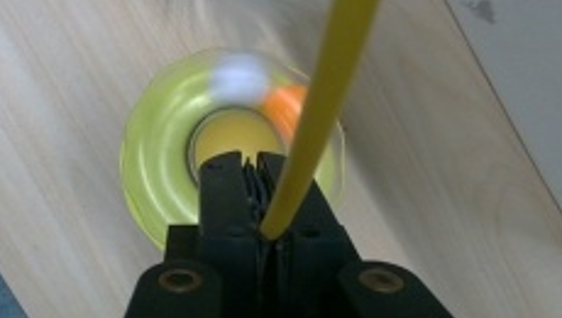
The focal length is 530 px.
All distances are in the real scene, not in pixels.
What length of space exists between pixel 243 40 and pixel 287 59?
0.081 ft

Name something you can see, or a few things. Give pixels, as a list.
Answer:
- yellow stick (345,42)

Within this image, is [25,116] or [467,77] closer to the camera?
[25,116]

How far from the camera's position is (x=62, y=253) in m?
0.267

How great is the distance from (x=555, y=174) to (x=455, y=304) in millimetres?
83

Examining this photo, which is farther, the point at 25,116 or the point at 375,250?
the point at 375,250

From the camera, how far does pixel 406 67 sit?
288 millimetres

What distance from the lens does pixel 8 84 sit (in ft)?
0.845

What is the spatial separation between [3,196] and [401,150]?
8.29 inches

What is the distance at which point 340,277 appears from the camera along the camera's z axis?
7.6 centimetres

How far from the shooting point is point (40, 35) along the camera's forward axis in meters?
0.259

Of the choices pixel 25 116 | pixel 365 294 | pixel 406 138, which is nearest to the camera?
pixel 365 294

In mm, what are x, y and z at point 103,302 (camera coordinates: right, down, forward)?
(-94, 76, 272)

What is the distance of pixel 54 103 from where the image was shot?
10.30 inches

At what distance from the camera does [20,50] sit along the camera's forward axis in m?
0.258

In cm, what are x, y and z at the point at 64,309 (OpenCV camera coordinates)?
(-11.5, 8.0, 26.9)

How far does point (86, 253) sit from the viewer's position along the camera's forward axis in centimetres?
26.9

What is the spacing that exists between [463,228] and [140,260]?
172 mm
